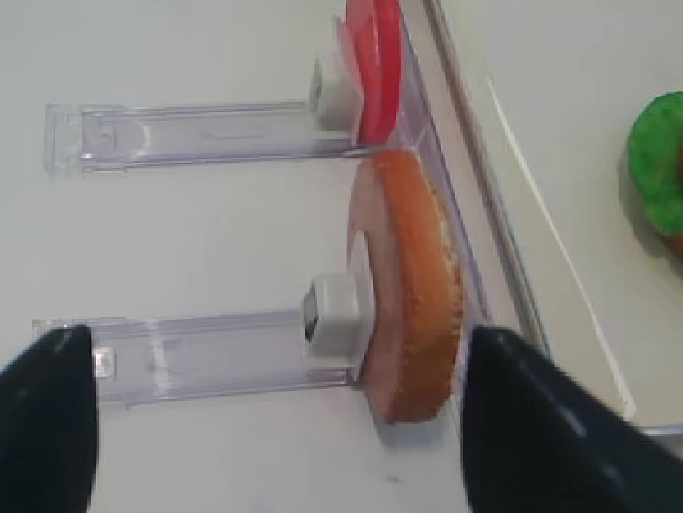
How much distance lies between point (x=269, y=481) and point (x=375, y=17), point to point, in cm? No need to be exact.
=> 19 centimeters
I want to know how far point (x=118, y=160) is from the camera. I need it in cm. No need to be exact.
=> 38 centimeters
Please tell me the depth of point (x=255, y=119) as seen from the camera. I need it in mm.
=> 399 millimeters
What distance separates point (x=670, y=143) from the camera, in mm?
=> 393 millimeters
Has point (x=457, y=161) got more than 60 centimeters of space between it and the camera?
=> No
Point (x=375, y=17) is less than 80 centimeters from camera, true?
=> Yes
